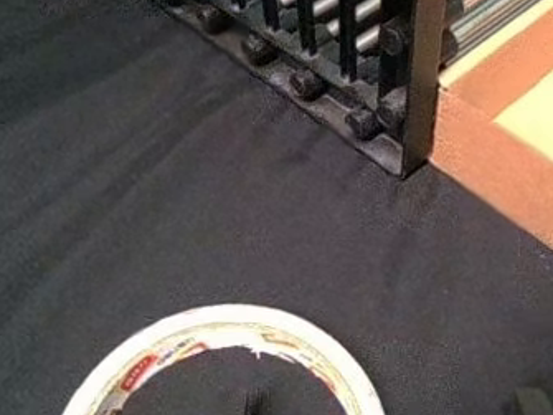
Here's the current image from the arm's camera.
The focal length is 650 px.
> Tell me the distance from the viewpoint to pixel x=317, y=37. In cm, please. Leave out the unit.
26.5
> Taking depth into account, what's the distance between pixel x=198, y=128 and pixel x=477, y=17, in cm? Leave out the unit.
11.7
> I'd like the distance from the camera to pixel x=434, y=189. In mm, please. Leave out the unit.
234
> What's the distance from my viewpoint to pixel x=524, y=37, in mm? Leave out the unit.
229
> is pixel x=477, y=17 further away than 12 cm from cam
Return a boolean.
true
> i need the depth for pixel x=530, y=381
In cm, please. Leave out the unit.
18.4
